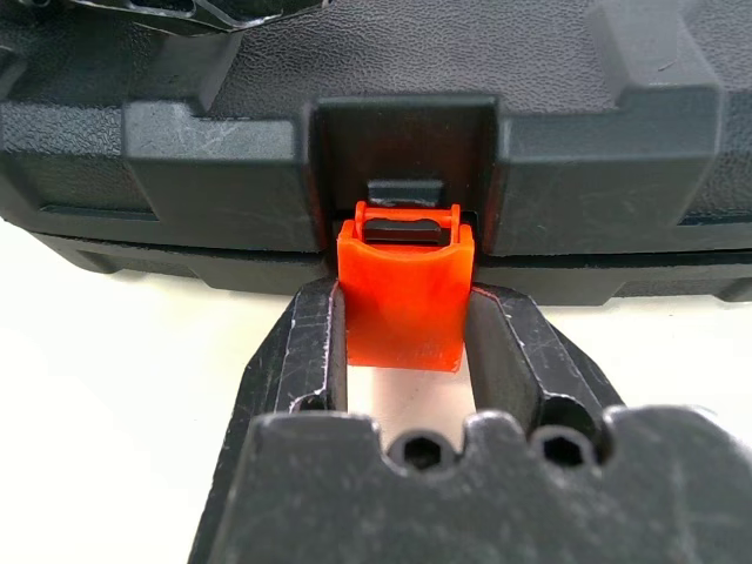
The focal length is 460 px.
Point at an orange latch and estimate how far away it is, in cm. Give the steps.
Location: (405, 259)
Edge pixels: (341, 285), (470, 288)
Size in pixels = sqrt((470 - 341)^2 + (288 - 285)^2) = 129 px
Physical size: about 2.5 cm
Depth = focal length * physical size / size in pixels = 460 * 2.5 / 129 = 8.9 cm
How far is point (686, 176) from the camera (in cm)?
7.4
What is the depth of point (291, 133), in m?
0.079
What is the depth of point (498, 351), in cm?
7.5
